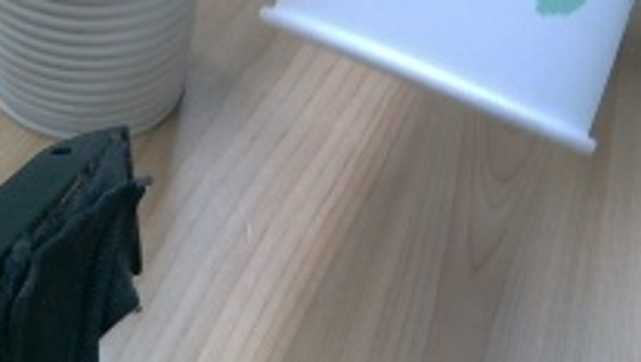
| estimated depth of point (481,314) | 9.3 in |
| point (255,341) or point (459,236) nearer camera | point (255,341) |
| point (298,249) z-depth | 9.2 in |
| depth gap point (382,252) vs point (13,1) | 1.9 in |
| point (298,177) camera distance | 9.8 in |
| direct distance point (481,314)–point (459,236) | 1.2 in |
